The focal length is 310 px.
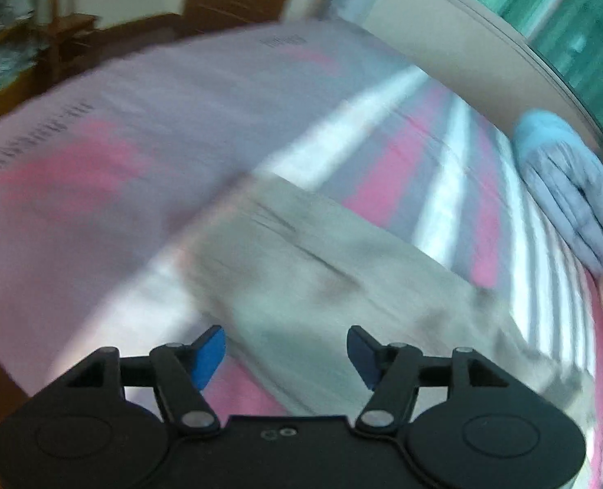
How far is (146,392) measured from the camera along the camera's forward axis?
0.17 meters

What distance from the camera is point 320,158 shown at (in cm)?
39.3

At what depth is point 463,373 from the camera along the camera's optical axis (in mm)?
77

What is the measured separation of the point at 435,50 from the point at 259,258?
5.238 ft

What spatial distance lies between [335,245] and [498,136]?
1056mm

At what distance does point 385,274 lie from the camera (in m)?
0.31

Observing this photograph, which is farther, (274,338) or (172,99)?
(172,99)

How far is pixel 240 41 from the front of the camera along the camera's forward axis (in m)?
0.55

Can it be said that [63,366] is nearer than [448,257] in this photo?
Yes

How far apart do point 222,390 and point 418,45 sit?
1706mm

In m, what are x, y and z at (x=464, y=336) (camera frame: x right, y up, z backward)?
(0.192, -0.104, -0.305)

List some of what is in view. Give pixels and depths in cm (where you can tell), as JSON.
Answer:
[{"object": "folded blue duvet", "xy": [570, 187]}, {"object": "bed sheet", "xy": [104, 155], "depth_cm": 26.6}, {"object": "grey pants", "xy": [320, 285], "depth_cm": 27.4}]

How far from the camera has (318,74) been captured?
0.56 metres

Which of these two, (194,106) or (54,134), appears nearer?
(54,134)

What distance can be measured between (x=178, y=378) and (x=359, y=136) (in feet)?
1.54

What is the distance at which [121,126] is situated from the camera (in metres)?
0.30

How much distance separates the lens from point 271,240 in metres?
0.28

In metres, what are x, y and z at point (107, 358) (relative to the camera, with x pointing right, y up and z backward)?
(-0.063, -0.037, -0.079)
